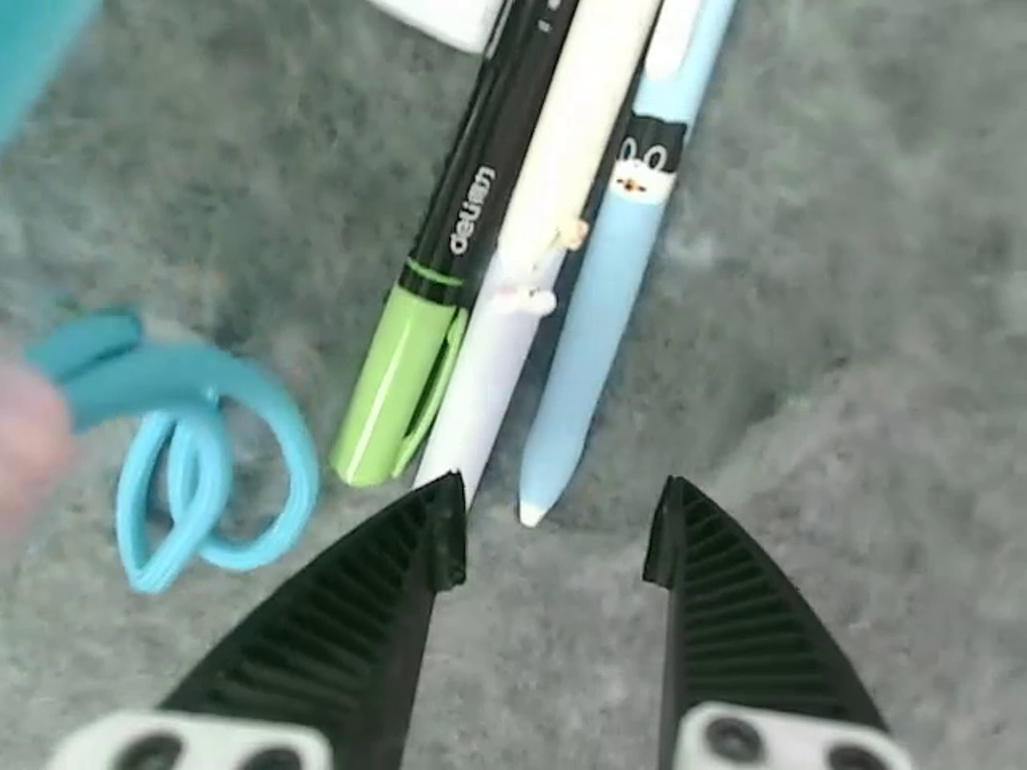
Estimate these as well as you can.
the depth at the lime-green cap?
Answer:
5.2 inches
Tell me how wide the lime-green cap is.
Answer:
0.6 inches
